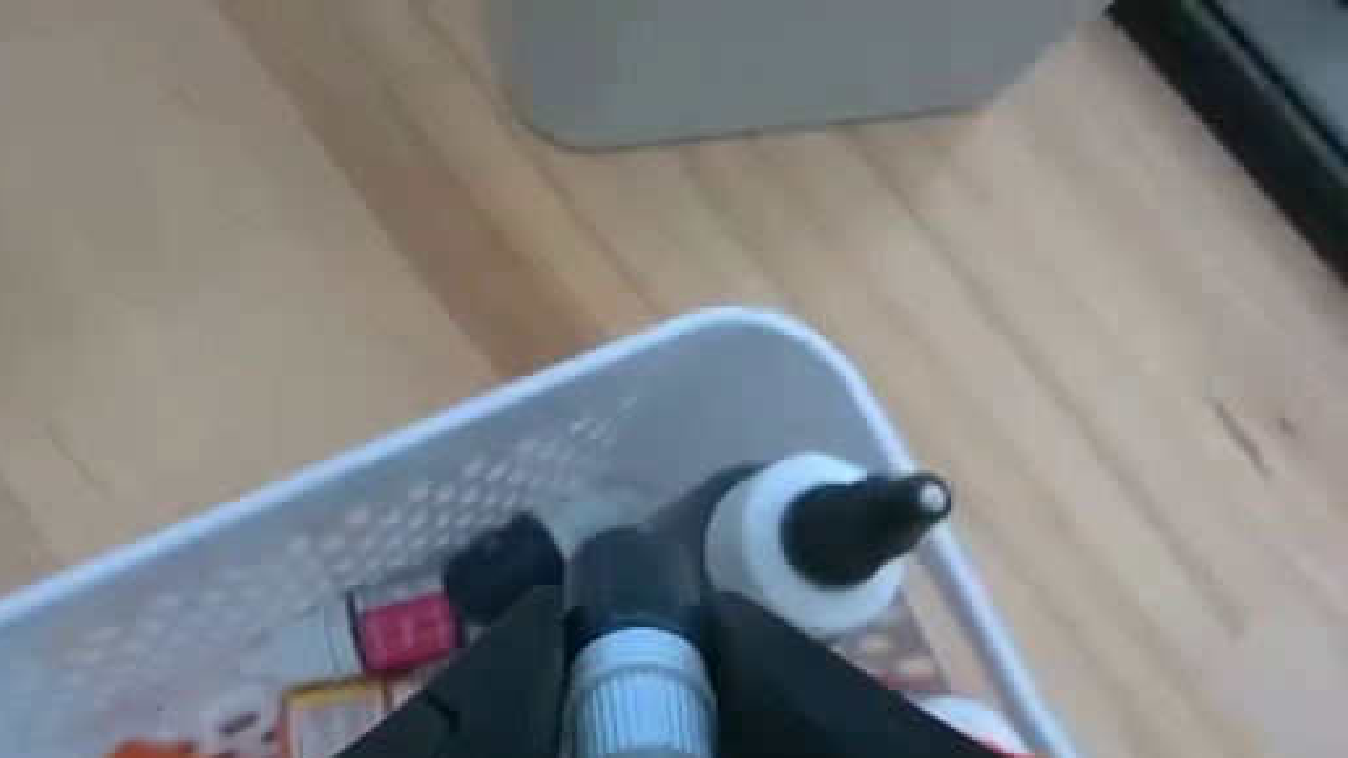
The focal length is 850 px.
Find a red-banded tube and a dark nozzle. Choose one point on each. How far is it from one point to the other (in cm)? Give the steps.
Red-banded tube: pixel (406, 628), depth ≈ 18.1 cm
Dark nozzle: pixel (824, 537), depth ≈ 12.1 cm
Gap in the image plane ≈ 7.5 cm
Depth gap = 18.1 - 12.1 = 6.0 cm
Total distance = sqrt(gap in the image plane^2 + depth gap^2) = sqrt(7.5^2 + 6.0^2) = 9.6 cm
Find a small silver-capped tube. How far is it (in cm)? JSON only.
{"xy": [636, 746], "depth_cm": 8.1}
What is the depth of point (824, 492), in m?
0.12
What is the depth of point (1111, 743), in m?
0.24
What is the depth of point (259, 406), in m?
0.22
